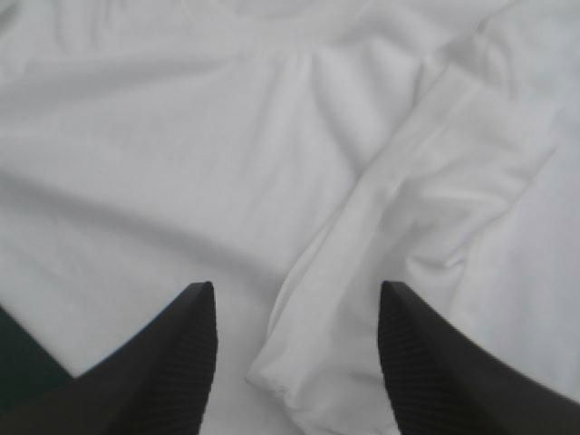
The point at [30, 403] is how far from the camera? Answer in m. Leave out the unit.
0.068

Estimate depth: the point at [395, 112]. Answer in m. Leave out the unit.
0.255

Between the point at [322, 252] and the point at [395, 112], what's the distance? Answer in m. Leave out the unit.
0.090

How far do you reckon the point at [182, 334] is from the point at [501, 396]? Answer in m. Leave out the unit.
0.059

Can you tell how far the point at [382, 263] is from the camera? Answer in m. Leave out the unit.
0.240

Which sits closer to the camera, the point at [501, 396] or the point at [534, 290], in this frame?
point at [501, 396]

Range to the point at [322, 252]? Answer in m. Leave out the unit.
0.250

